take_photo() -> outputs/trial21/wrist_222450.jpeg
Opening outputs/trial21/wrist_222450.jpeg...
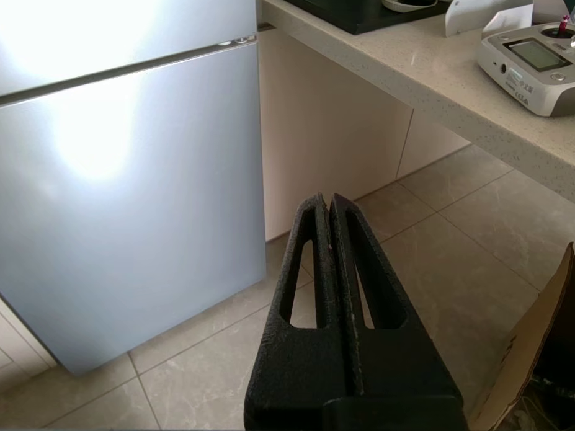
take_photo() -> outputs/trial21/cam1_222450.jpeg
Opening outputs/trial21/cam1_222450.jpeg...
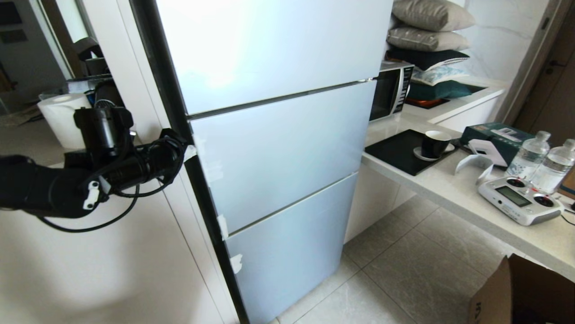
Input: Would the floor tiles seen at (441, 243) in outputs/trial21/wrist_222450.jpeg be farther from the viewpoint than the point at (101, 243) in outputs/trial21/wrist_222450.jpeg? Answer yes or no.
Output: yes
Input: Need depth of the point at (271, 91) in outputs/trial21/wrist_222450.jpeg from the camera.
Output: 0.979 m
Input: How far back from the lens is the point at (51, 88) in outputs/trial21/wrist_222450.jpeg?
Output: 0.640 m
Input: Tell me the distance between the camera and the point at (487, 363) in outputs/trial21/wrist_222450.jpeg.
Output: 1.125 m
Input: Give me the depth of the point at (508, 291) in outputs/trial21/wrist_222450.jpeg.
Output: 1.284 m
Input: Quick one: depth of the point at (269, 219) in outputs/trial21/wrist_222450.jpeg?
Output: 1.269 m
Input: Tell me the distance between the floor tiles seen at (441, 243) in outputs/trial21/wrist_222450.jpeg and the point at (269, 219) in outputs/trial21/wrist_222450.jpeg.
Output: 0.624 m
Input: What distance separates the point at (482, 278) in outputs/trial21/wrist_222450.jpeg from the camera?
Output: 1.318 m
